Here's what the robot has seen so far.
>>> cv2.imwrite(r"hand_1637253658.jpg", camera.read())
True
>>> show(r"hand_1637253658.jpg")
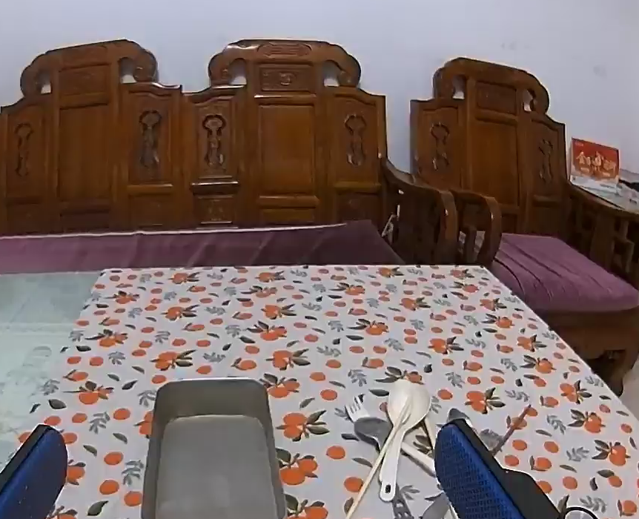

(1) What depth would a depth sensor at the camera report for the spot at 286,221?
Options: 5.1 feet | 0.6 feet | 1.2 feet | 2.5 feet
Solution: 5.1 feet
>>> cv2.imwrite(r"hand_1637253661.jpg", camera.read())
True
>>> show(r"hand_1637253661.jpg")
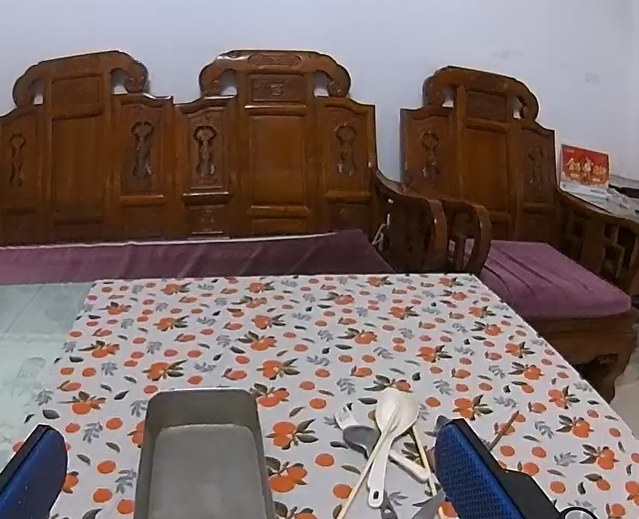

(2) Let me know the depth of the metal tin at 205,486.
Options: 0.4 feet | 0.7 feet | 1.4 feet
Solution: 1.4 feet
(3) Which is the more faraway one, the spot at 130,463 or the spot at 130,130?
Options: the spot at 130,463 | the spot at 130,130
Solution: the spot at 130,130
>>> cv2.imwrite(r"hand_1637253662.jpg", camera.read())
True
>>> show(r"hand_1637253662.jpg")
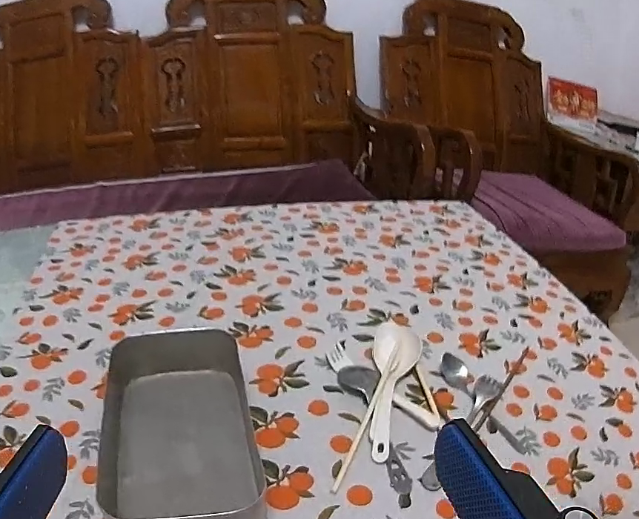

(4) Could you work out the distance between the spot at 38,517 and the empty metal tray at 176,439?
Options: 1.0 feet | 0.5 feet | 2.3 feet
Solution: 1.0 feet
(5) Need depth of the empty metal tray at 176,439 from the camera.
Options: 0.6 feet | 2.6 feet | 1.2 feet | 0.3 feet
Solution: 1.2 feet
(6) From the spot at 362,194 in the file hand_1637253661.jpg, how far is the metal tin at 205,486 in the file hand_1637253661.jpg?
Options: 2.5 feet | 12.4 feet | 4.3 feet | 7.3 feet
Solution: 4.3 feet
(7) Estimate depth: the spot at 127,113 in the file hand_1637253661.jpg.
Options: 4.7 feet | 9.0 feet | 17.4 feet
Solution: 4.7 feet
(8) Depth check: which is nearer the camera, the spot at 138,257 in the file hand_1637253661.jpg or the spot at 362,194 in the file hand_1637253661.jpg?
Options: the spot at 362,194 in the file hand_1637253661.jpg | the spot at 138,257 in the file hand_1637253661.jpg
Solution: the spot at 138,257 in the file hand_1637253661.jpg
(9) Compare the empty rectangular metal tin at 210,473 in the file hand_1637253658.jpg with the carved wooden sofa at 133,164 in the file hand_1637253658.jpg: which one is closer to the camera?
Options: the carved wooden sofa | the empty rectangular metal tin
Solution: the empty rectangular metal tin
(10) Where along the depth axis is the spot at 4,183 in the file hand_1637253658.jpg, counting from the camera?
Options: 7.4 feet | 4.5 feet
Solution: 4.5 feet
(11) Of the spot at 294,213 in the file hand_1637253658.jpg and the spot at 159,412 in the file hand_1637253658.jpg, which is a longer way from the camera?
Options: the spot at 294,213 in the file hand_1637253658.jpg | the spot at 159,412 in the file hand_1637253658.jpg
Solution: the spot at 294,213 in the file hand_1637253658.jpg
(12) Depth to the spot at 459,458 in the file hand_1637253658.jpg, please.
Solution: 0.3 feet
